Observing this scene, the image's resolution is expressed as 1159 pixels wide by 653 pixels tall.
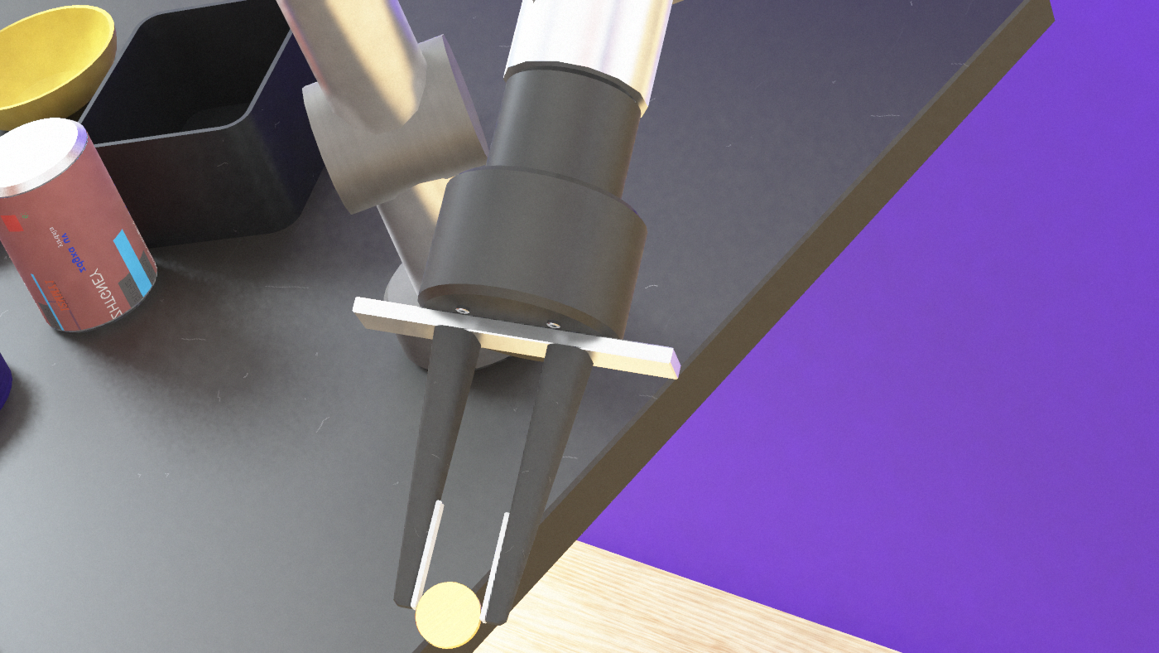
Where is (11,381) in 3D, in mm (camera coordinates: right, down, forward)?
(-334, 32, 1609)

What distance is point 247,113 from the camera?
1.606 meters

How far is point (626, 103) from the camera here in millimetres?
1000

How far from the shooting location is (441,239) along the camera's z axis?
3.216ft

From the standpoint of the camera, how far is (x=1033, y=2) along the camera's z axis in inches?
62.36

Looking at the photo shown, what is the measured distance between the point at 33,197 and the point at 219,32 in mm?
226

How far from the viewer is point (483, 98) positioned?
1689 millimetres

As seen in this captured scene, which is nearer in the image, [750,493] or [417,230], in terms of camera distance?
[417,230]

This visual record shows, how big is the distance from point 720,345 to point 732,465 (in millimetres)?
1032

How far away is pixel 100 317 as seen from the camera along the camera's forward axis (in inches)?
63.63

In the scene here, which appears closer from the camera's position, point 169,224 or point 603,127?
point 603,127

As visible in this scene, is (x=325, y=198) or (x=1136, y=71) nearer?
(x=325, y=198)

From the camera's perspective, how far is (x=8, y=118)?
5.922ft

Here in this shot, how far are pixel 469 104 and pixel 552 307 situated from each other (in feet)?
1.597

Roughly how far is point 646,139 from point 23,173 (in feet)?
1.180

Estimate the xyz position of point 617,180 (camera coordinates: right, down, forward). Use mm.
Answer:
(14, -53, 997)

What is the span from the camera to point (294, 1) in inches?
52.00

